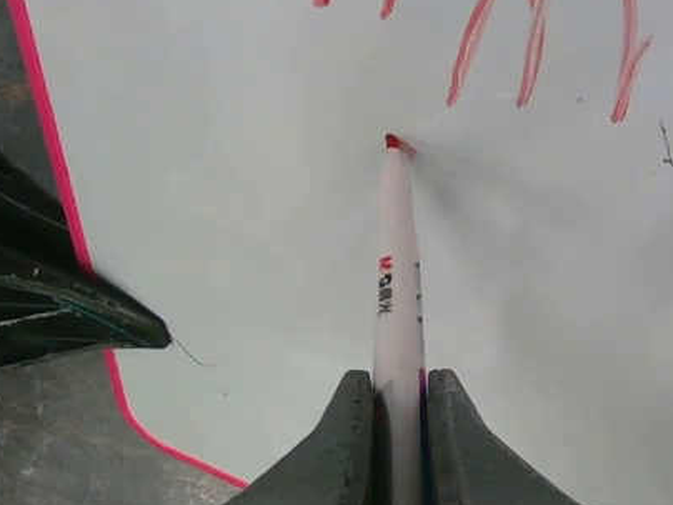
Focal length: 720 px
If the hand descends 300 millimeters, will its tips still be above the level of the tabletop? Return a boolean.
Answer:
False
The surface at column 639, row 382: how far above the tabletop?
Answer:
Its height is 132 millimeters.
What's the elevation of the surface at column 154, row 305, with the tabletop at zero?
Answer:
It's 94 millimeters up.
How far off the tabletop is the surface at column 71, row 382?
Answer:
It's 0 millimeters up.
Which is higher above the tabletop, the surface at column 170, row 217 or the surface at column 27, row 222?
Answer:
It's the surface at column 170, row 217.
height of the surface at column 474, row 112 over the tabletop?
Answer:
Its height is 177 millimeters.
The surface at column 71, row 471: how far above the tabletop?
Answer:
It's 0 millimeters up.
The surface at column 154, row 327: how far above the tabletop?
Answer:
Its height is 89 millimeters.
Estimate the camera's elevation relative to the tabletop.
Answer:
The camera is at 344 millimeters.
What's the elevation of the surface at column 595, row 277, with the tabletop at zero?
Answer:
Its height is 153 millimeters.
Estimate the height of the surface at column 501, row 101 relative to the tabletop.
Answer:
Its height is 181 millimeters.
